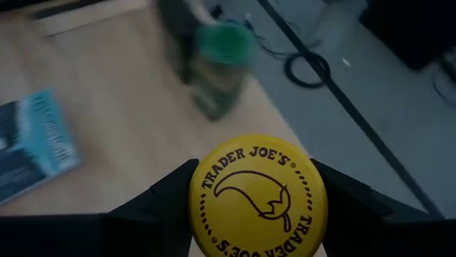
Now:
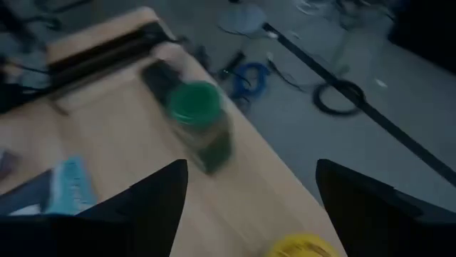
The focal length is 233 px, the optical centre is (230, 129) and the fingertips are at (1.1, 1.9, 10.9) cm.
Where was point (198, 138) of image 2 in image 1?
[222, 80]
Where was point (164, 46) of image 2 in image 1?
out of view
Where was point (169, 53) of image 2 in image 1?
out of view
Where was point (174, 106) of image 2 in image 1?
[209, 42]
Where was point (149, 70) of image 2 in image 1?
[167, 2]
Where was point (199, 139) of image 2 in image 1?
[224, 81]
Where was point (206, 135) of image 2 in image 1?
[230, 79]
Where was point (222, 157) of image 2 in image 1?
[231, 104]
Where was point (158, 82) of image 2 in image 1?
[181, 16]
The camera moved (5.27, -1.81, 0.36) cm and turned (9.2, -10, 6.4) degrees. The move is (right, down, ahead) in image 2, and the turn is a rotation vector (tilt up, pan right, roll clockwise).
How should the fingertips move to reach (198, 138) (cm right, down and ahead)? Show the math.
In image 1: (222, 80)
Lens distortion: small
Without the rotation = (222, 80) rotated by (-9.2, 10, -6.4) degrees = (259, 117)
Parallax in x = 259 - 198 = 61 px
Pixels from centre = 259 - 230 = 29 px
Depth = (focal length * move right - pixels from centre * move ahead) / parallax = (233 * 5.27 - 29 * 0.36) / 61 = (1227.91 - 10.44) / 61 = 1217.47 / 61 = 20.0 cm
Right of the camera = (x - centre x) * depth / focal length = (198 - 230) * 20.0 / 233 = -2.7 cm
Down from the camera = (y - centre y) * depth / focal length = (138 - 129) * 20.0 / 233 = 0.8 cm
From the fingertips = (right, down, depth) - fingertips = (-2.7, 0.8, 20.0) - (1.1, 1.9, 10.9) = (-3.8, -1.1, 9.1) cm
Between the fingers? no
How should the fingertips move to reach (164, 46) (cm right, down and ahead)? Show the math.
In image 1: out of view, so can't triangulate
Depth by eye: about 29.4 cm
Right of the camera = (x - centre x) * depth / focal length = (164 - 230) * 29.4 / 233 = -8.3 cm
Down from the camera = (y - centre y) * depth / focal length = (46 - 129) * 29.4 / 233 = -10.5 cm
From the fingertips = (right, down, depth) - fingertips = (-8.3, -10.5, 29.4) - (1.1, 1.9, 10.9) = (-9.4, -12.4, 18.5) cm
Between the fingers? no
